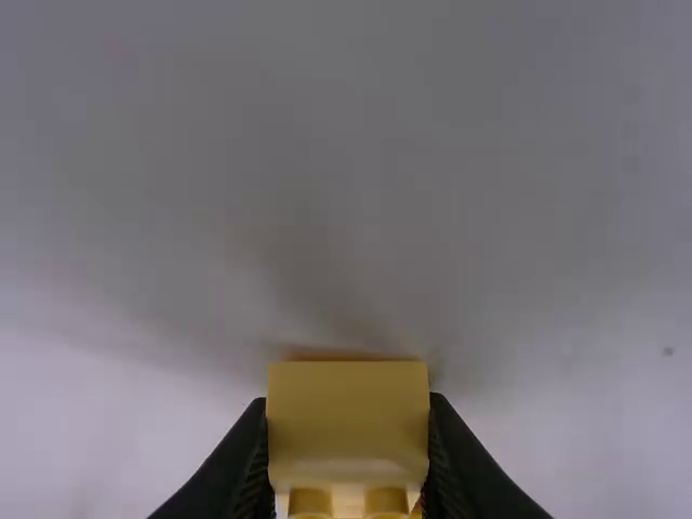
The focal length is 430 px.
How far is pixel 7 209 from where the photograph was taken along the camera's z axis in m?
0.066

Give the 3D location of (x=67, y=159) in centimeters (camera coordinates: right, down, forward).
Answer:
(-3.9, -1.5, 5.9)

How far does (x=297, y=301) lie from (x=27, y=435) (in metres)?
0.126

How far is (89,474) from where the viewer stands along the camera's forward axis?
0.170 metres

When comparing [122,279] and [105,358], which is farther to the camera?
[105,358]

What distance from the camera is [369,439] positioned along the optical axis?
8.0cm

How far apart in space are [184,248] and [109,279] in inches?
0.74

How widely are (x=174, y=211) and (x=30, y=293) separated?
0.041 meters

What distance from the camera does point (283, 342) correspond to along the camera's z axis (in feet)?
0.284

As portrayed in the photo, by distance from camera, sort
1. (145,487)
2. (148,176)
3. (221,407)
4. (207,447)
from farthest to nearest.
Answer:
(145,487), (207,447), (221,407), (148,176)

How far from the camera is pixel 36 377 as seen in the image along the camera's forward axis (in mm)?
107

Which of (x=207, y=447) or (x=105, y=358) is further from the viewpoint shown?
(x=207, y=447)

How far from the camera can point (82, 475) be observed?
0.566 ft

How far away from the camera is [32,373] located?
10.5cm

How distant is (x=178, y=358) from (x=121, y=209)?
0.137ft

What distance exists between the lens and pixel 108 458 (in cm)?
15.1

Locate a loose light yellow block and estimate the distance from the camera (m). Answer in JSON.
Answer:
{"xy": [348, 423], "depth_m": 0.081}

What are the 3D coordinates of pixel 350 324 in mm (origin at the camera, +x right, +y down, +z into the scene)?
(1, 12, 82)
